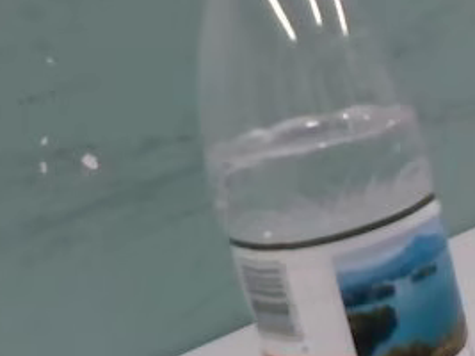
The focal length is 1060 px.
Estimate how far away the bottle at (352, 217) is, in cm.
29.8
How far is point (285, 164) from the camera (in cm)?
29.2
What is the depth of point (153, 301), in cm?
60.9
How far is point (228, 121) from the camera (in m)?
0.302
